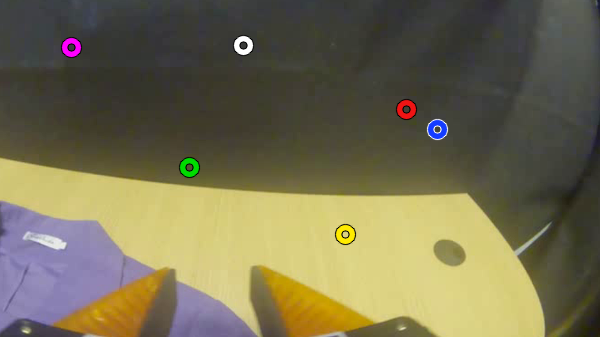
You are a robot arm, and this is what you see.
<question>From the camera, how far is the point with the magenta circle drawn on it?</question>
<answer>Around 23.7 centimetres.</answer>
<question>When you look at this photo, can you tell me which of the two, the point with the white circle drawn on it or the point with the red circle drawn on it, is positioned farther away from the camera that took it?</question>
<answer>The point with the red circle drawn on it is deeper.</answer>
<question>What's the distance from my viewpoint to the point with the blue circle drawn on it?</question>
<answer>36.5 centimetres from the camera.</answer>
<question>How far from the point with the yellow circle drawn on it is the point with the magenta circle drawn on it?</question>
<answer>Straight line: 41.4 centimetres.</answer>
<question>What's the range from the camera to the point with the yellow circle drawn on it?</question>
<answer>The camera is 32.6 centimetres from the point with the yellow circle drawn on it.</answer>
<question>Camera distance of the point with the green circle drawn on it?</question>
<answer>About 34.5 centimetres from the camera.</answer>
